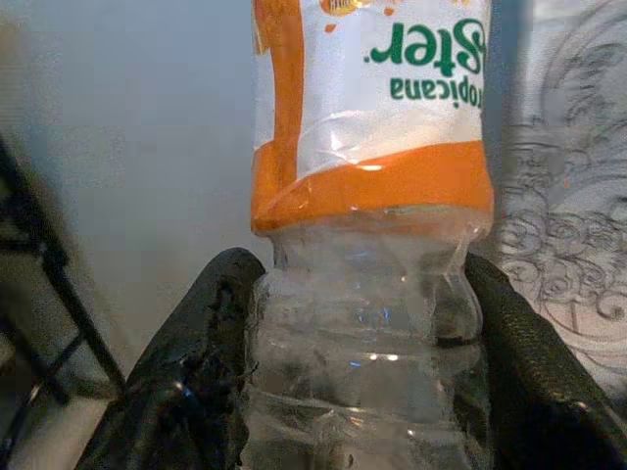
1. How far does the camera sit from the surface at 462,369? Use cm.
around 6.9 cm
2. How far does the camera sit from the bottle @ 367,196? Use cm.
around 6.3 cm
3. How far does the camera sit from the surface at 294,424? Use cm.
around 7.1 cm
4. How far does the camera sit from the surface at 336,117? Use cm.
around 6.6 cm
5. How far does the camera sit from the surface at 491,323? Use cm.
around 7.0 cm
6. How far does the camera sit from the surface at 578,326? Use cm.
around 25.7 cm
